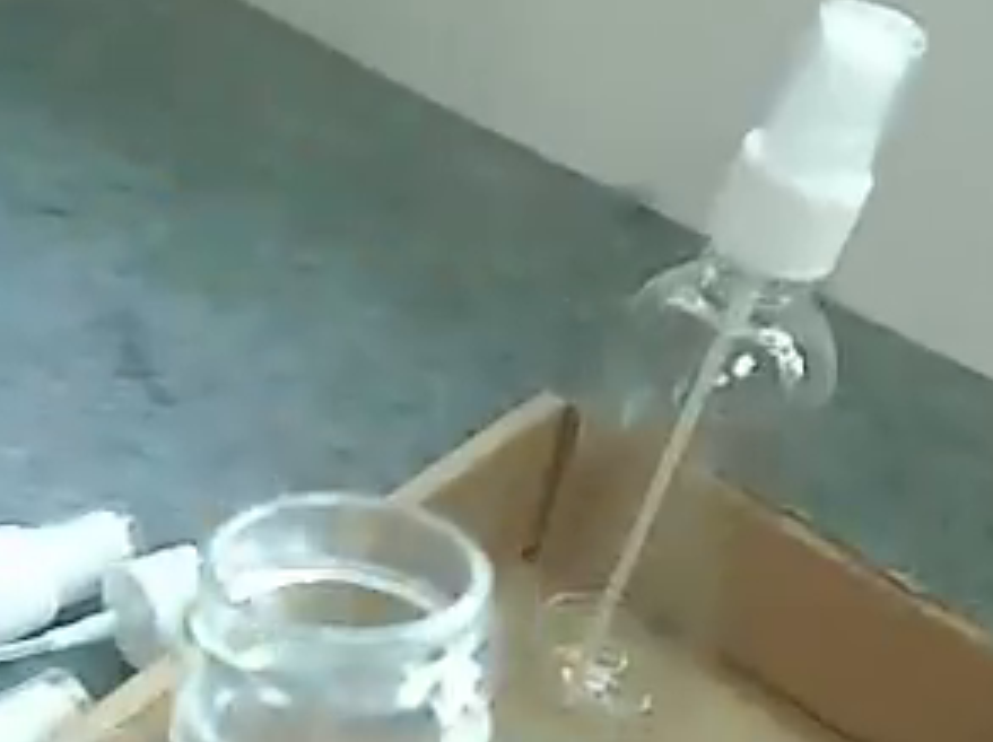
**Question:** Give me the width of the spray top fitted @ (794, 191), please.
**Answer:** roughly 1.7 centimeters

